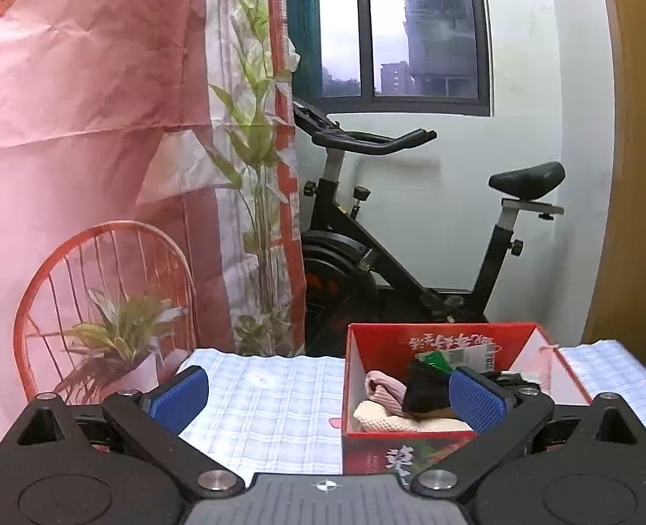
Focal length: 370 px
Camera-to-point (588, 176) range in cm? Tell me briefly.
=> Around 91.4 centimetres.
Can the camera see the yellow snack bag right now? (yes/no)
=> no
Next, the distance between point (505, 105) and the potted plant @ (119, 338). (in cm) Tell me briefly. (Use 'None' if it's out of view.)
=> 138.8 centimetres
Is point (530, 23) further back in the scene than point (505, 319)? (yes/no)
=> no
